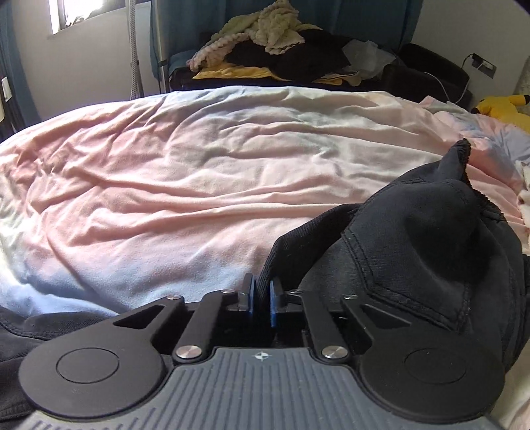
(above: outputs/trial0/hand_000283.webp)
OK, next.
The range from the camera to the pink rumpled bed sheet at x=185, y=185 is 26.3 cm.
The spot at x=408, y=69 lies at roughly 79.6 cm from the camera.
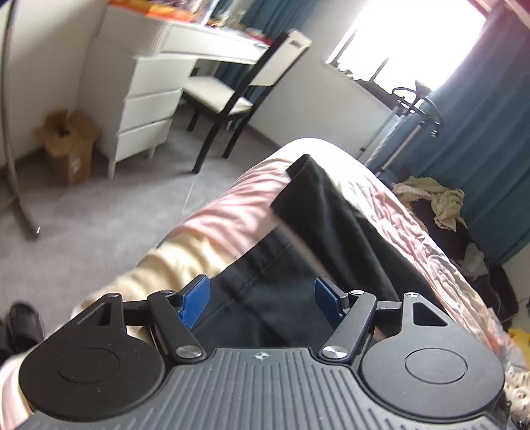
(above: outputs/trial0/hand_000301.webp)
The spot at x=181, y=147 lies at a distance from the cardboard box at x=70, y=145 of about 74.0 cm.
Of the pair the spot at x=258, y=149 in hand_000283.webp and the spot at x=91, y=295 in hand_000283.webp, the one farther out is the spot at x=258, y=149 in hand_000283.webp.
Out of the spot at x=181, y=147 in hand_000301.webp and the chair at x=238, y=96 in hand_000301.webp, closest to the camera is the chair at x=238, y=96 in hand_000301.webp.
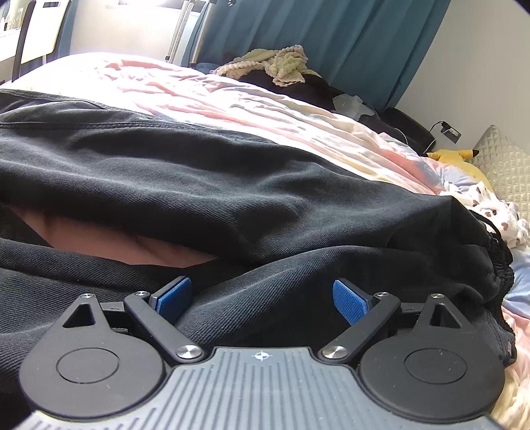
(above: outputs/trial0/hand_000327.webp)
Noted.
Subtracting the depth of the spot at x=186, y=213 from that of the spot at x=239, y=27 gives 106.1 cm.
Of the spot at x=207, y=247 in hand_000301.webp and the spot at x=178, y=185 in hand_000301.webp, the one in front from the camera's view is the spot at x=207, y=247 in hand_000301.webp.
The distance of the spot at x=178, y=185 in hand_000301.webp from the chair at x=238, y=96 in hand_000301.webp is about 52.7 cm.
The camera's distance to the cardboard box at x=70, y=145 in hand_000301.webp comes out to 73.8 cm.
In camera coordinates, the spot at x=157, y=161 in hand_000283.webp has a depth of 28.5 cm.
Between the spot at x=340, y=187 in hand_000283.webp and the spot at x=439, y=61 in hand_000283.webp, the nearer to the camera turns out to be the spot at x=340, y=187 in hand_000283.webp.
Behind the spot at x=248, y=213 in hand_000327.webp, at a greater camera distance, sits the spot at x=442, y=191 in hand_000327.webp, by 39.5 cm.
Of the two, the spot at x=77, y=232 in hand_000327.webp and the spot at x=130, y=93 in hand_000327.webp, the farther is the spot at x=130, y=93 in hand_000327.webp.
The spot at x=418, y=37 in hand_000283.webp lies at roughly 113.8 cm from the camera.
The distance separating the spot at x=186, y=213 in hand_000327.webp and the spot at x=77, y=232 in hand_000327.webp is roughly 9.1 cm.
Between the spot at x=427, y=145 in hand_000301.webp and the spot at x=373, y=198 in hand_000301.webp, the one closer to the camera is the spot at x=373, y=198 in hand_000301.webp.
